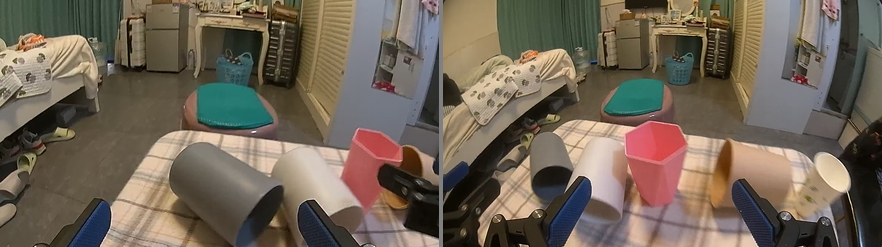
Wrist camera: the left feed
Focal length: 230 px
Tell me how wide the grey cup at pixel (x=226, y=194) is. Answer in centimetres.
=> 6.5 cm.
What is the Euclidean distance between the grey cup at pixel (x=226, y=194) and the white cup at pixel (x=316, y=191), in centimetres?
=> 8.0 cm.
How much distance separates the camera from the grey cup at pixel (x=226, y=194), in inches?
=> 7.2 in.
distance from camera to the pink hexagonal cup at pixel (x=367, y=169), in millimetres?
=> 187 mm.
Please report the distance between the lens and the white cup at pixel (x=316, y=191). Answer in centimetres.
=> 18.1 cm.
